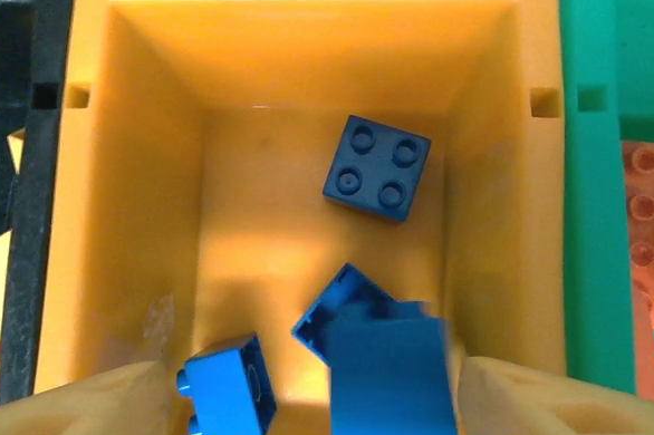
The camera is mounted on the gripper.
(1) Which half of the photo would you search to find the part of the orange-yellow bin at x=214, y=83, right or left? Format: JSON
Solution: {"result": "left"}
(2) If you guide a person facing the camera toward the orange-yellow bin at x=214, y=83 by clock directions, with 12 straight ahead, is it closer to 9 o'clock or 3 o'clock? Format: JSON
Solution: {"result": "3 o'clock"}
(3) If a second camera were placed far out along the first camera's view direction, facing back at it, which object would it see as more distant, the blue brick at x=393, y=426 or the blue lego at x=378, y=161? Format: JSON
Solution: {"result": "the blue brick"}
